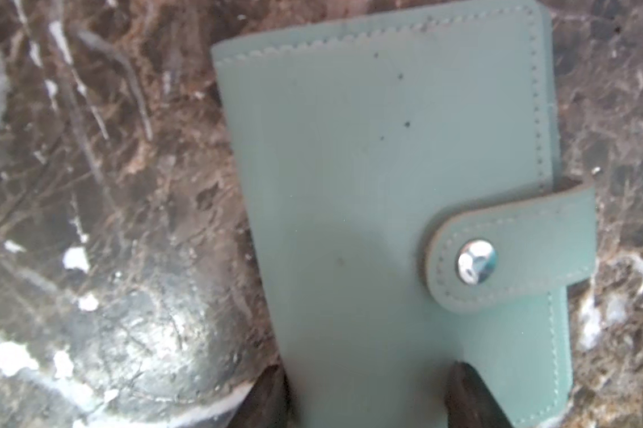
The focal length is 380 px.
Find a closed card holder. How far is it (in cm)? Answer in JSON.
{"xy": [390, 192], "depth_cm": 8.0}
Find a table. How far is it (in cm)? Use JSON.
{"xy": [61, 110], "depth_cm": 8.6}
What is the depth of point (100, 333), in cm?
9.3
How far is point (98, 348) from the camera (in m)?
0.094
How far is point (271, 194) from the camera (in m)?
0.076
